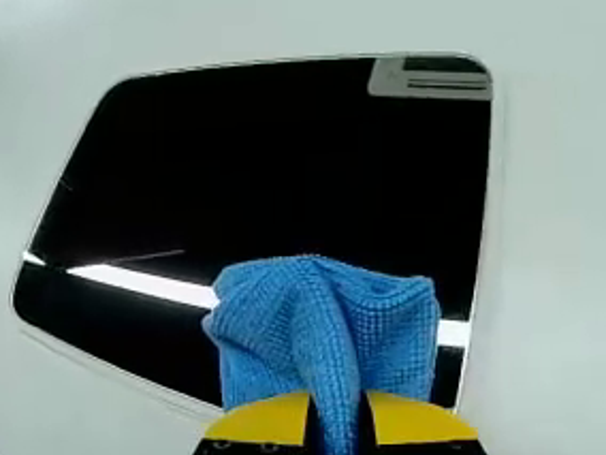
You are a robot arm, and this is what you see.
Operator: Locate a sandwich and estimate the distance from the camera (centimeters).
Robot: sandwich not found
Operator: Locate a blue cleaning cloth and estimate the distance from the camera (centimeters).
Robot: x=325, y=327, 11.5 centimetres
